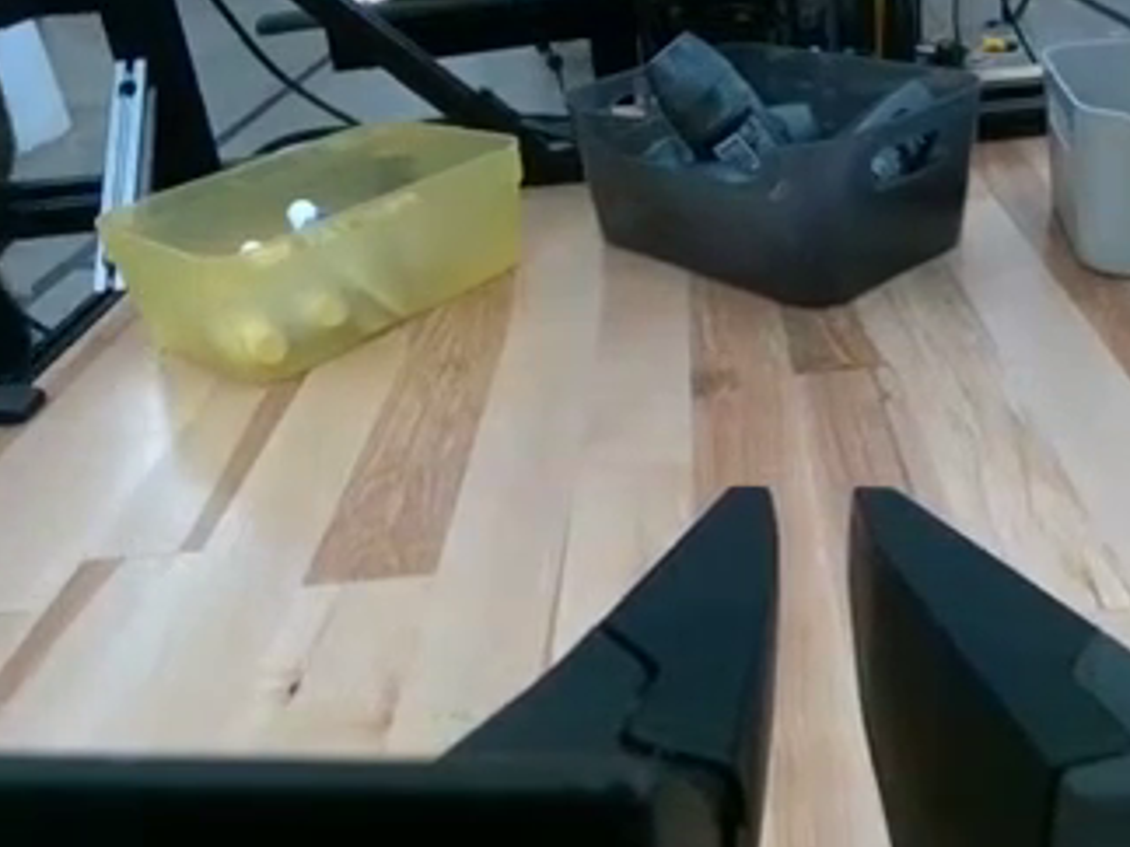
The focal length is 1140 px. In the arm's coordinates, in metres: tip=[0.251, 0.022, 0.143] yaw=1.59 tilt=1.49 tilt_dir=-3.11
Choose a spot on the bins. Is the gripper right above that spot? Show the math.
Bins: at (778, 215)
Spot straight below the gripper: below the picture
Offset right in the picture ≈ 0.012 m
Offset up in the picture ≈ 0.400 m
Picture right, in the arm's axes = (cos(yaw), sin(yaw)) = (cos(1.59), sin(1.59)) = (-0.019, 1.000)
Picture up, in the arm's axes = (-sin(yaw), cos(yaw)) = (-1.000, -0.019)
Move = offset right × picture right + offset up × picture up = 0.012 × (-0.019, 1.000) + 0.400 × (-1.000, -0.019) = (-0.400, 0.004) m
Target = tip + move = (0.251, 0.022) + (-0.400, 0.004) = (-0.149, 0.026) m
Distance to move = √((-0.400)² + 0.004²) = 0.400 m
Lined up (within 0.02 m)? 0.400 ≥ 0.02, so no
